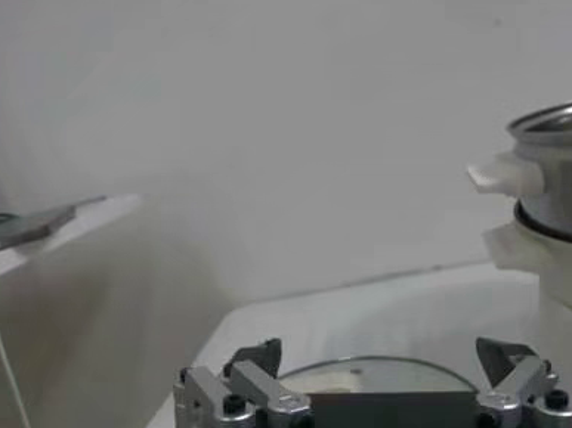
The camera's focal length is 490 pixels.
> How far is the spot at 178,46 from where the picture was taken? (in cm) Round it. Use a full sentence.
The range from the camera to the spot at 178,46 is 72 cm.
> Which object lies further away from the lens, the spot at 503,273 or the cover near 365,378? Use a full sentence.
As for the spot at 503,273 and the cover near 365,378, the farther away is the spot at 503,273.
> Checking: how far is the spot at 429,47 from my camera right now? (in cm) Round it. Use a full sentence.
The depth of the spot at 429,47 is 65 cm.
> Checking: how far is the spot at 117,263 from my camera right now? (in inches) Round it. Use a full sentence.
The camera sees the spot at 117,263 at a depth of 32 in.
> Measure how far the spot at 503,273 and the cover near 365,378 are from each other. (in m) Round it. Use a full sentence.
Measured point to point, the spot at 503,273 and the cover near 365,378 are 0.28 m apart.
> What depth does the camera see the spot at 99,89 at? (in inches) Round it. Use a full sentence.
The range from the camera to the spot at 99,89 is 30 in.
